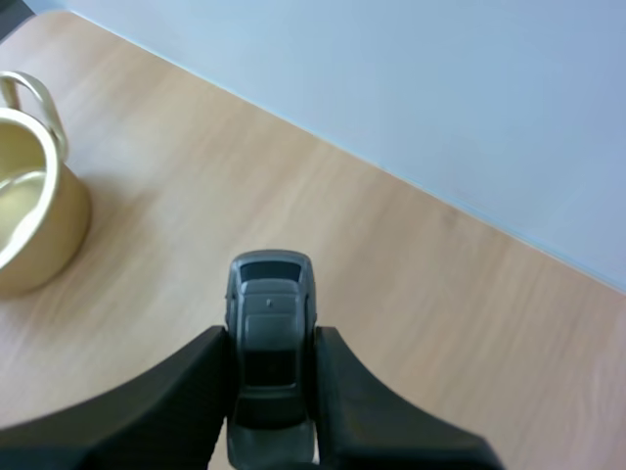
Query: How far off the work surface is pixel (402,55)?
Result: 130 millimetres
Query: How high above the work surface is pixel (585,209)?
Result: 72 millimetres
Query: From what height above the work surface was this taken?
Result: 291 millimetres
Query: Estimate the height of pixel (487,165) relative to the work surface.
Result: 71 millimetres
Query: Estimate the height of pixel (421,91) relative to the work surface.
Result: 110 millimetres
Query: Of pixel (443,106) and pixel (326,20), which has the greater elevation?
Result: pixel (326,20)
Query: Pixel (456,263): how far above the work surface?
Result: 0 millimetres
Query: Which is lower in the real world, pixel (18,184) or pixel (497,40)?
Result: pixel (18,184)
